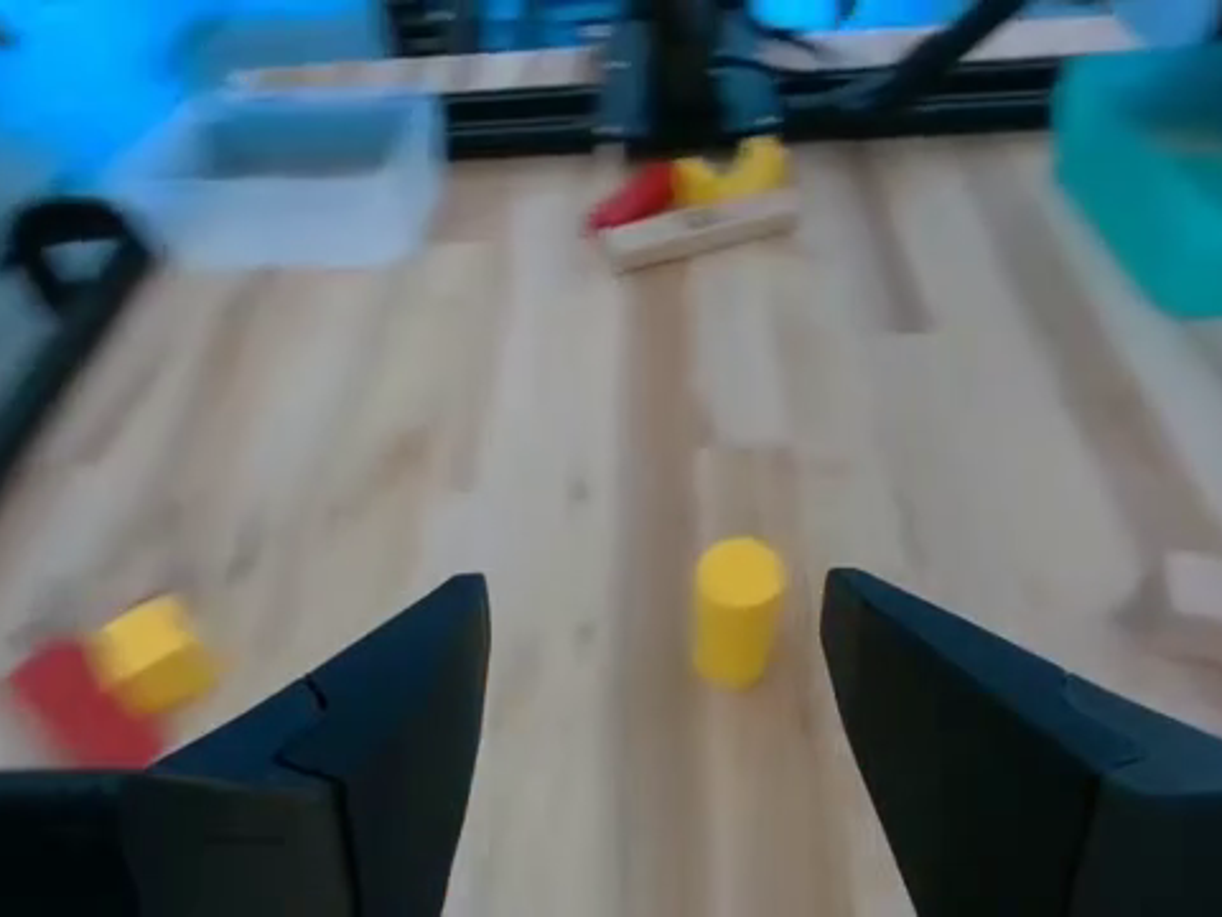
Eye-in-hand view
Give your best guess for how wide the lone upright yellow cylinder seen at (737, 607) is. Side to side, the width of the lone upright yellow cylinder seen at (737, 607) is about 32 millimeters.
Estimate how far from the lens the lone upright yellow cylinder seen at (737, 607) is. From the lens, the lone upright yellow cylinder seen at (737, 607) is about 277 millimeters away.
